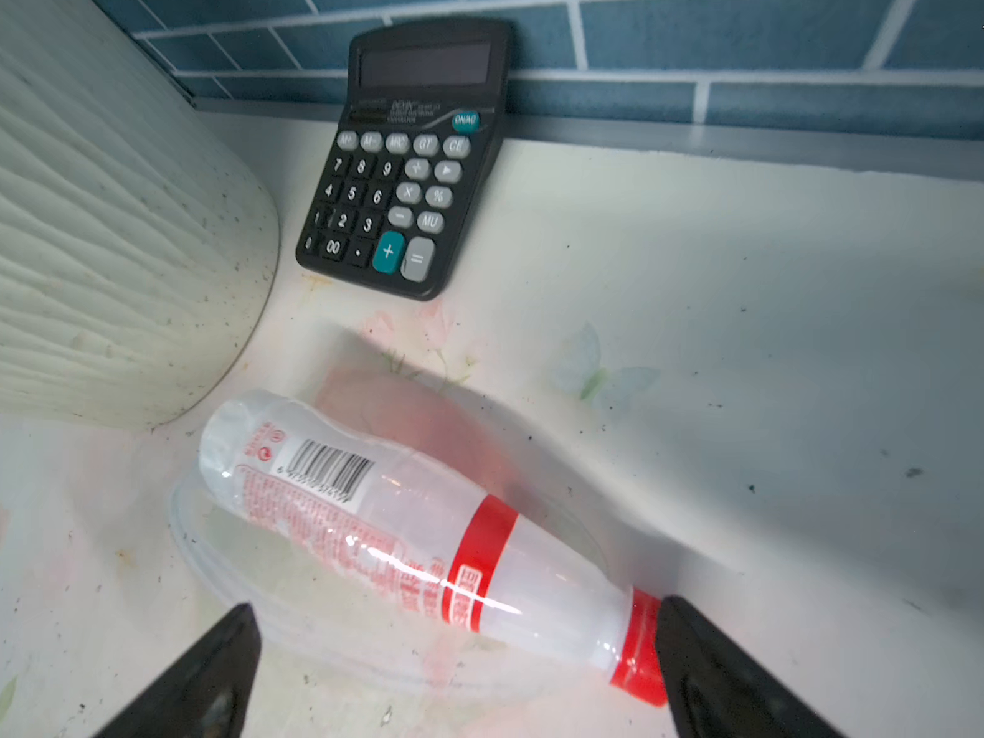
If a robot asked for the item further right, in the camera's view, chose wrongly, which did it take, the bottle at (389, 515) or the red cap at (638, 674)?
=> the bottle
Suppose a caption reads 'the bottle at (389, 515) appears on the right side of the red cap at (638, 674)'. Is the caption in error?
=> yes
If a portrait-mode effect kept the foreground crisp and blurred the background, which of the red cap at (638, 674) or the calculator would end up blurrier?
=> the calculator
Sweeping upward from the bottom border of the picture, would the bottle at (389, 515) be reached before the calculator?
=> yes
